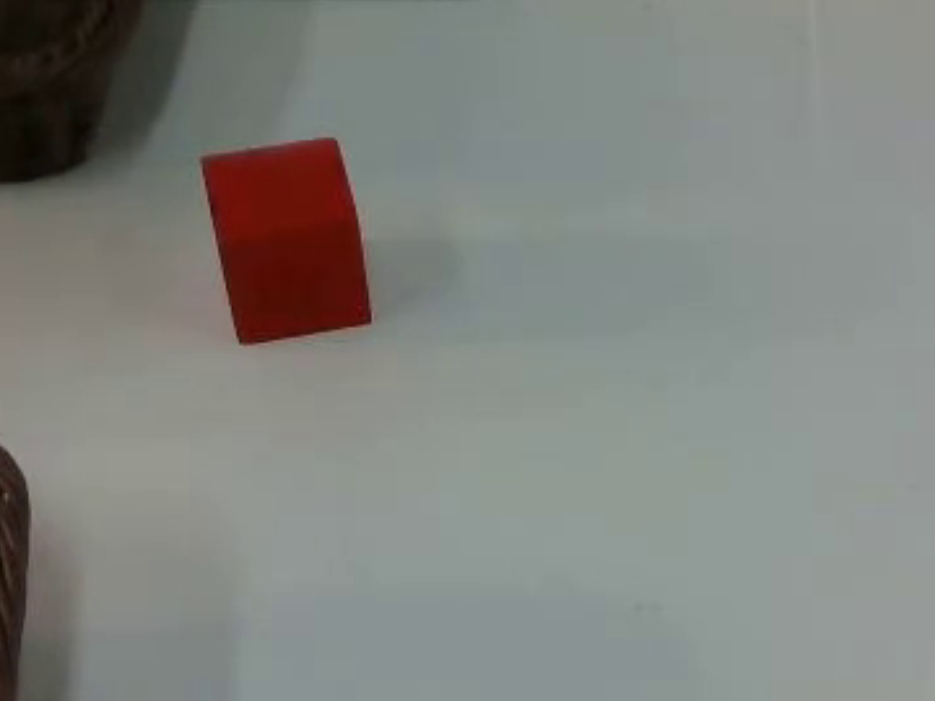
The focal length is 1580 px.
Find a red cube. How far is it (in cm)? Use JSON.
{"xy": [286, 242], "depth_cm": 53.4}
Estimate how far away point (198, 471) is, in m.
0.529
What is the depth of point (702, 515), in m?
0.506
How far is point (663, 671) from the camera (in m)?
0.467
